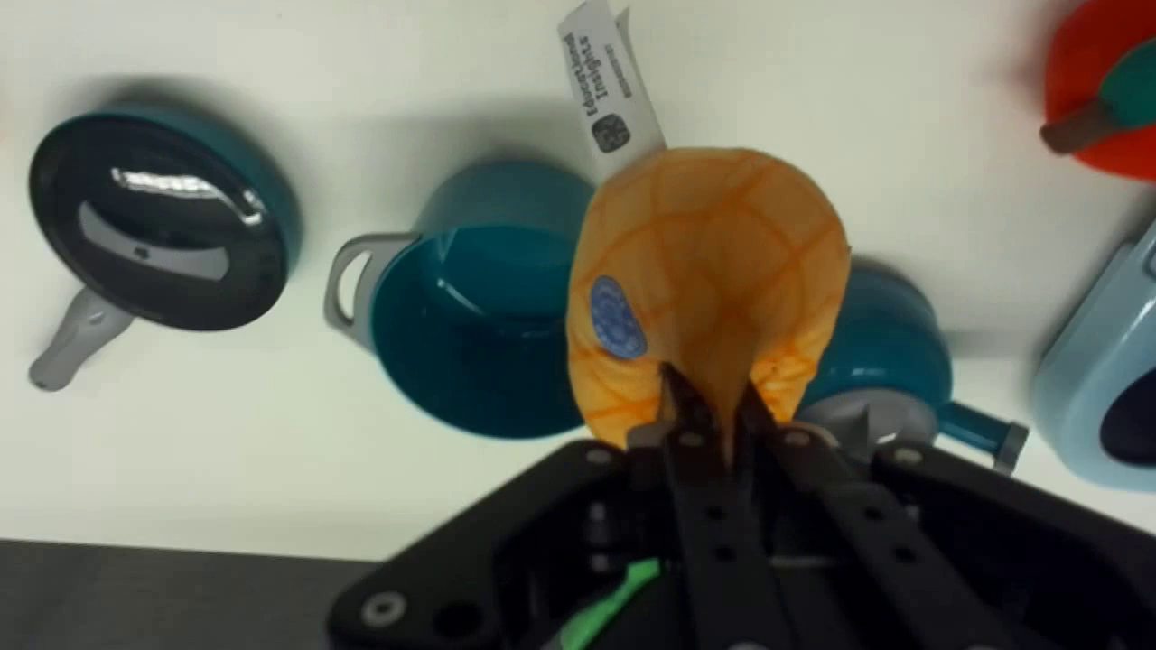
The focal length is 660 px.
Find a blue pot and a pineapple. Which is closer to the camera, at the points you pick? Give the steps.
Blue pot: pixel (478, 333), depth ≈ 35.3 cm
Pineapple: pixel (714, 218), depth ≈ 15.2 cm
Compare the depths: 15.2 < 35.3
Closer to the camera: pineapple
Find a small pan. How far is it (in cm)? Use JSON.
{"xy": [163, 218], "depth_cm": 29.5}
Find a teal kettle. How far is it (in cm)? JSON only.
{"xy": [885, 333], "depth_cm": 31.1}
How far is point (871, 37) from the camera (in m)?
0.278
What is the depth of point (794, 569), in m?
0.096
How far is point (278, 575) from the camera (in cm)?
103.0
